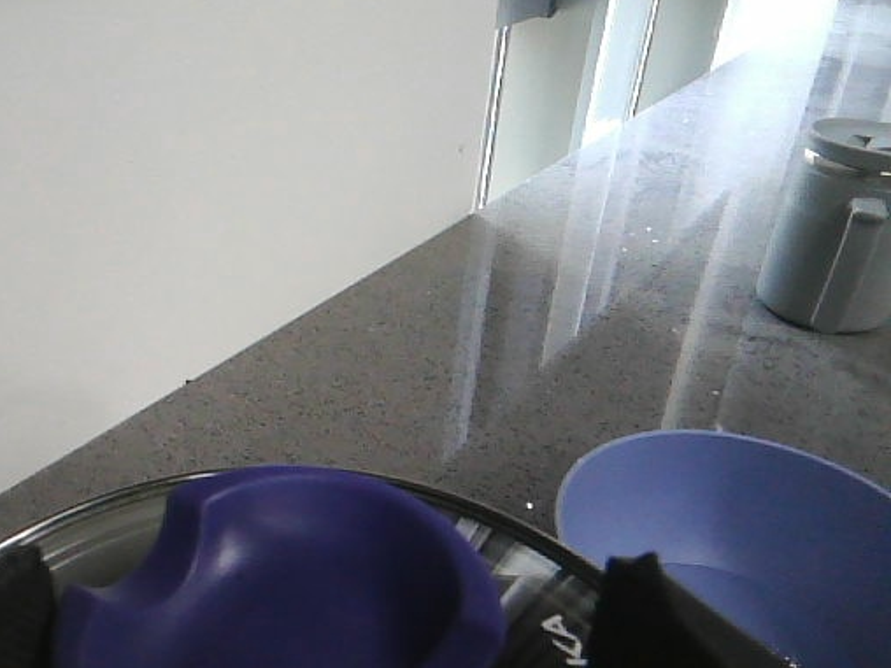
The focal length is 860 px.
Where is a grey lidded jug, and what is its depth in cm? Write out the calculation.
Position in the image: (832, 228)
Edges: (822, 120), (822, 332)
Size in pixels = 332 − 120 = 212 px
Physical size ≈ 14.2 cm
Distance = focal length × physical size ÷ size in pixels = 860 × 14.2 ÷ 212 = 57.6 cm
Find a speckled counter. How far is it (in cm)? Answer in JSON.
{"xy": [472, 367], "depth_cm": 54.4}
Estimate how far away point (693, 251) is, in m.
0.704
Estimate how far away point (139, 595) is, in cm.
12.5
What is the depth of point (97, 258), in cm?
42.0
